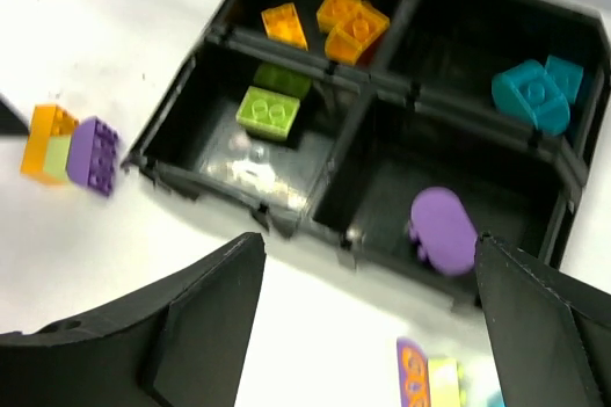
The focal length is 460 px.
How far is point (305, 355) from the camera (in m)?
0.341
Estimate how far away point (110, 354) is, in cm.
6.5
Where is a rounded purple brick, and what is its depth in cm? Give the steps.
Pixel: (444, 227)
Opposite edges: (433, 187), (456, 275)
Size in pixels = sqrt((456 - 433)^2 + (275 - 187)^2) = 91 px
Real size: about 6.7 cm
Distance from the camera = focal length * real size / size in pixels = 460 * 6.7 / 91 = 33.9 cm
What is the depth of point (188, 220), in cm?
38.2
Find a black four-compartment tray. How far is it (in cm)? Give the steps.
Pixel: (392, 125)
Opposite edges: (192, 50), (585, 177)
Size in pixels = sqrt((585 - 192)^2 + (177 - 50)^2) = 413 px
Real size: about 32.5 cm
Distance from the camera = focal length * real size / size in pixels = 460 * 32.5 / 413 = 36.2 cm
